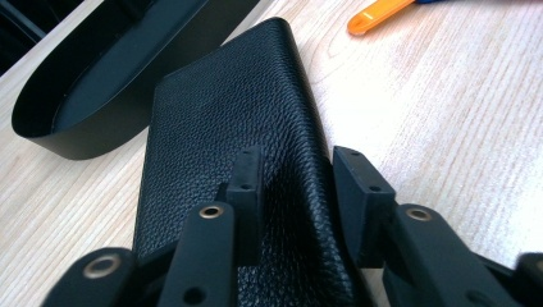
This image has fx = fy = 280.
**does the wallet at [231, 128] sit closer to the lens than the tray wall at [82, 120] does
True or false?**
true

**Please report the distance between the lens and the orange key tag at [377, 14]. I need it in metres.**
around 0.152 metres

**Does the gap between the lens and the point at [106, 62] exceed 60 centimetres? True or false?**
false

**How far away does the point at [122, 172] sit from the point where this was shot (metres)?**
around 0.182 metres

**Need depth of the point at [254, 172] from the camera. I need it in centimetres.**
around 8.3 centimetres

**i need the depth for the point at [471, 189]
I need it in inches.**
around 3.9 inches

